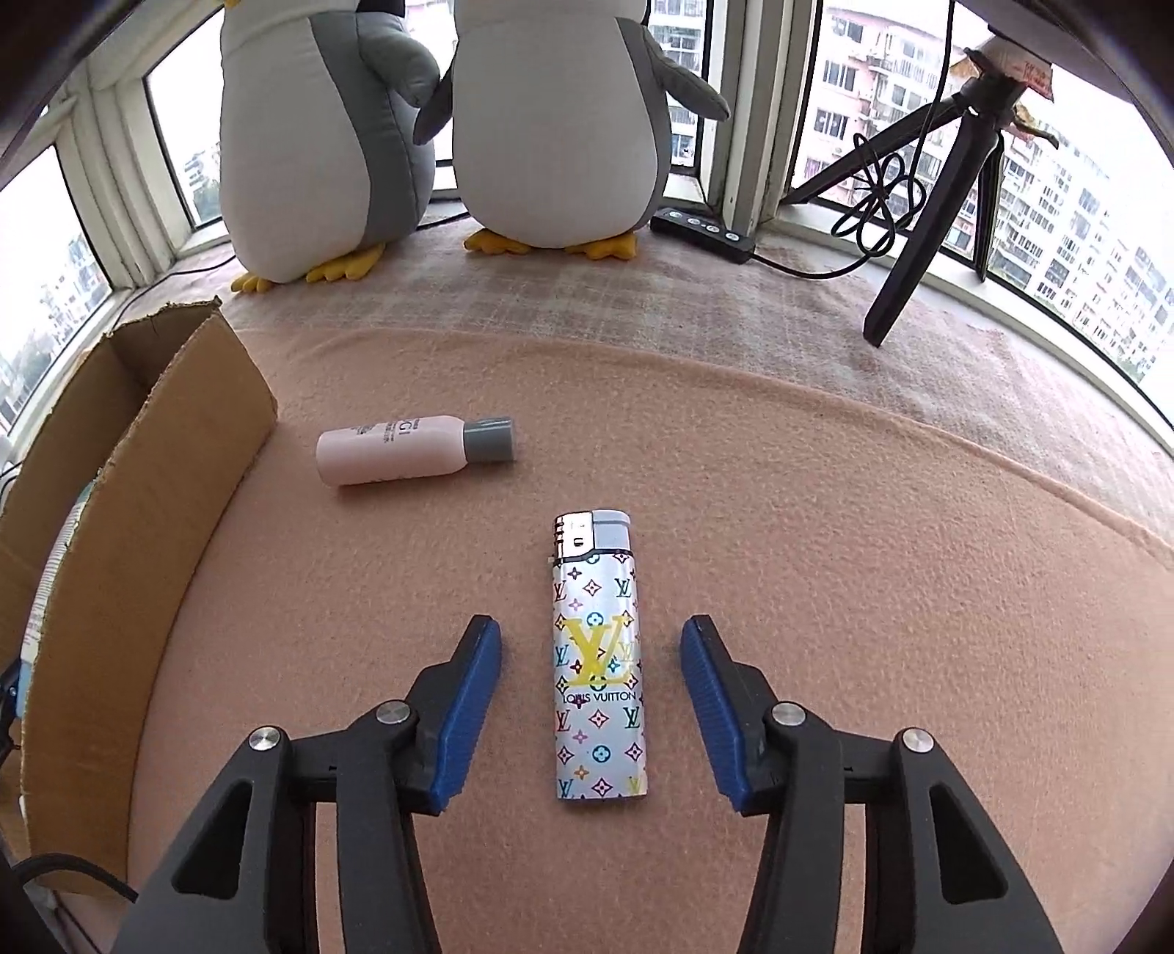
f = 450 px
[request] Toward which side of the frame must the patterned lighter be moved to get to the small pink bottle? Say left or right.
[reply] left
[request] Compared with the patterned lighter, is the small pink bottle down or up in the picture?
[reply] up
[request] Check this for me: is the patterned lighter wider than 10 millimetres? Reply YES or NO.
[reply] YES
